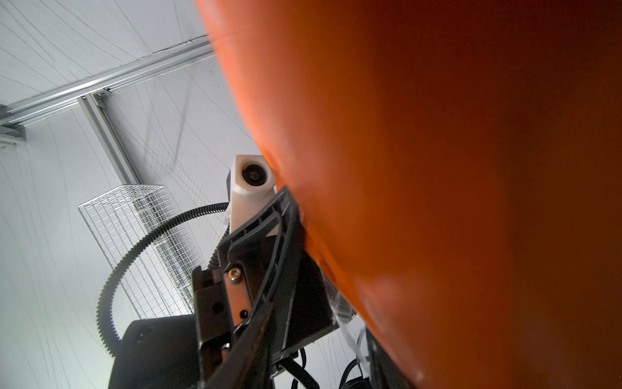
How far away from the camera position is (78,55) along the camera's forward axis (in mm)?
448

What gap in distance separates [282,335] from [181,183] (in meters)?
0.59

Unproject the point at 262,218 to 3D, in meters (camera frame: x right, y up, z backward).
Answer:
(-0.027, -0.014, -0.114)

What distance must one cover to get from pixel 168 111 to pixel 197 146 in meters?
0.11

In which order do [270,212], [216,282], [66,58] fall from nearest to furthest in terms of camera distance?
[270,212]
[216,282]
[66,58]

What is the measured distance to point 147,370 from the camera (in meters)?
0.16

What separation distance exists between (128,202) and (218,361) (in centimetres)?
57.0

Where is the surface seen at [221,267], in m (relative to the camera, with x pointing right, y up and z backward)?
(-0.055, -0.042, -0.128)

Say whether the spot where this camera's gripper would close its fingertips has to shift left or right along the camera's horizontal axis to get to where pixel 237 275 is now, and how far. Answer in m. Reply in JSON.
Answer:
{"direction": "left", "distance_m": 0.044}

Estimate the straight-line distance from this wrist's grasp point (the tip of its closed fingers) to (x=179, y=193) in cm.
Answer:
60.7

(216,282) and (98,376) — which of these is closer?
(216,282)

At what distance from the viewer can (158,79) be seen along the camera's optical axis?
0.56 metres

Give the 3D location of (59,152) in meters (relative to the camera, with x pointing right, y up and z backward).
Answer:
(-0.607, 0.082, -0.517)

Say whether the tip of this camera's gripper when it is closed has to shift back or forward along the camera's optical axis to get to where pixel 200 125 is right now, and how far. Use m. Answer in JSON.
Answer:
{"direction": "forward", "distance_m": 0.488}

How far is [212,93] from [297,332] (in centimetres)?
62.0

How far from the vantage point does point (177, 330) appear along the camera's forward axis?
17.3cm

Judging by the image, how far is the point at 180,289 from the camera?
0.55m

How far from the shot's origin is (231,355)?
0.223 ft

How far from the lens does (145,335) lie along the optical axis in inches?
6.49

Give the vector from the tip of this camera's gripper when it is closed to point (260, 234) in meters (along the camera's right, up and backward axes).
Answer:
(-0.030, 0.028, -0.023)

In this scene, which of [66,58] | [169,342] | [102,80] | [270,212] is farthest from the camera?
[102,80]

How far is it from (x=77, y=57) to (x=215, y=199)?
0.39 metres

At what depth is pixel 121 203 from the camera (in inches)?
20.47

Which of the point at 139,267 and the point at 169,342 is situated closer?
the point at 169,342

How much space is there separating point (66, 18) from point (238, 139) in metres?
0.35

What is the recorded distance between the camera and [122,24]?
0.44 meters

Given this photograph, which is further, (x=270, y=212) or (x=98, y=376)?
(x=98, y=376)
